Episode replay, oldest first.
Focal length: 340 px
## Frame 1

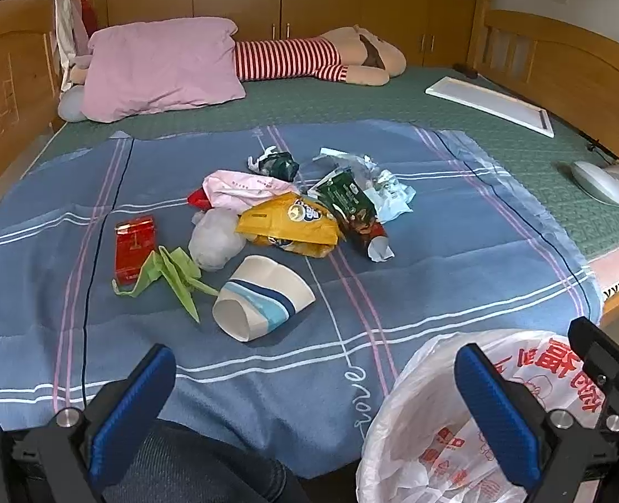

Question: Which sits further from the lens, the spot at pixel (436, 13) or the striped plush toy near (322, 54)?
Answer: the spot at pixel (436, 13)

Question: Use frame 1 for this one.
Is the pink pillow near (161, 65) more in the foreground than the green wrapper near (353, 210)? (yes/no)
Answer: no

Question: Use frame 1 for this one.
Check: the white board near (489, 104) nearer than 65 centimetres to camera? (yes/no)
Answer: no

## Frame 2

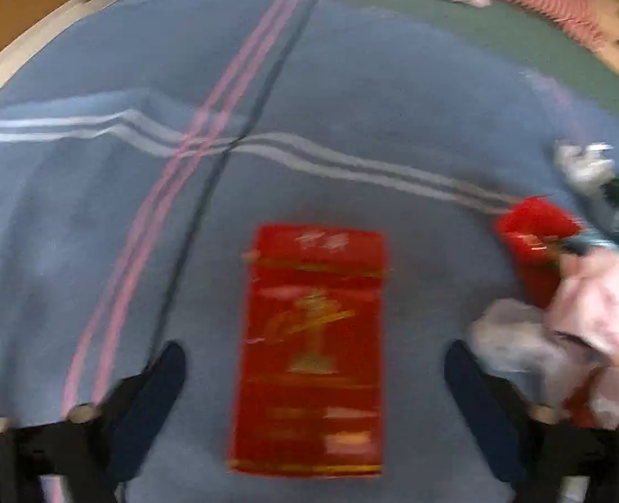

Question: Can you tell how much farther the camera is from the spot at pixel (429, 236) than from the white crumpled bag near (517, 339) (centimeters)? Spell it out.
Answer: five centimetres

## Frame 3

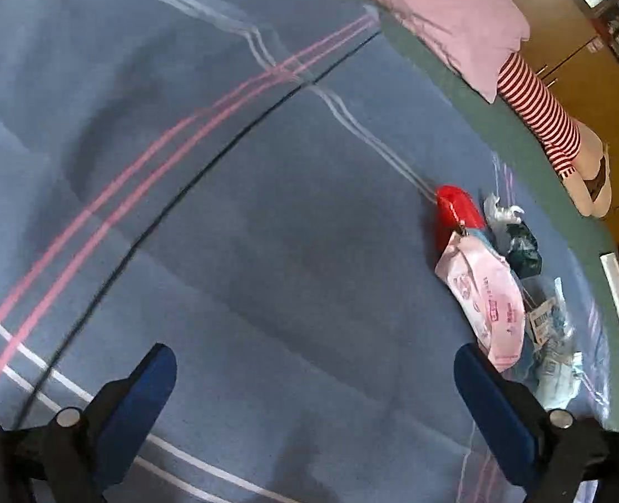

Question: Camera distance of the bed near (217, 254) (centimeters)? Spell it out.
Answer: nineteen centimetres

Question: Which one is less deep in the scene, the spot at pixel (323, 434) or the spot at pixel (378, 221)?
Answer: the spot at pixel (323, 434)

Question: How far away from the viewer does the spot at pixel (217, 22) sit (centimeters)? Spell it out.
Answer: twenty-seven centimetres

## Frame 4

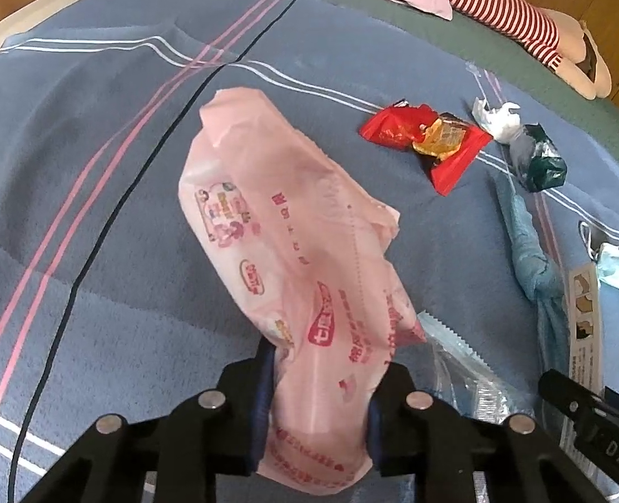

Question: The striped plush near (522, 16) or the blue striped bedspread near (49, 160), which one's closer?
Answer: the blue striped bedspread

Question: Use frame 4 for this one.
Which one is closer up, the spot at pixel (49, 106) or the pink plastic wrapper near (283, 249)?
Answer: the pink plastic wrapper near (283, 249)

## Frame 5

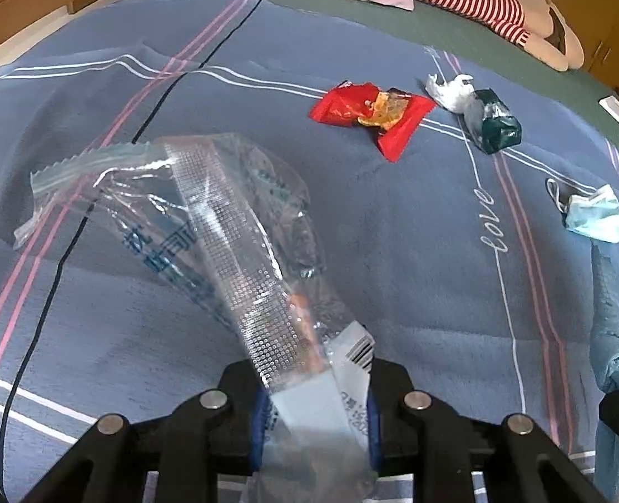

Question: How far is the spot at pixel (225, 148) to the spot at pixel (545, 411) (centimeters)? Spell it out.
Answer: twenty-two centimetres

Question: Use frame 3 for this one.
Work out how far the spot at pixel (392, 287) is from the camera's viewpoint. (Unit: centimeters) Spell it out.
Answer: twenty-five centimetres

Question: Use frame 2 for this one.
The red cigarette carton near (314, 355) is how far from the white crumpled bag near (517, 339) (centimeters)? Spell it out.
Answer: nine centimetres

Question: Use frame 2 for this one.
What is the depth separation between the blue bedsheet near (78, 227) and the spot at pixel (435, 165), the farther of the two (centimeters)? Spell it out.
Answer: five centimetres

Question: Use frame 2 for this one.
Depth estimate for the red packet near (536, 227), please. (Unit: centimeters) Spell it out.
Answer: fifteen centimetres

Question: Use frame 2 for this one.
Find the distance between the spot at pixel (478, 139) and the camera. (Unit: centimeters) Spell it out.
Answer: twenty-three centimetres

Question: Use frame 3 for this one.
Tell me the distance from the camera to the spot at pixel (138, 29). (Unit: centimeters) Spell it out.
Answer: twenty-two centimetres

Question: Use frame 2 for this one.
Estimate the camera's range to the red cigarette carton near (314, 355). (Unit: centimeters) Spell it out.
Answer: twelve centimetres

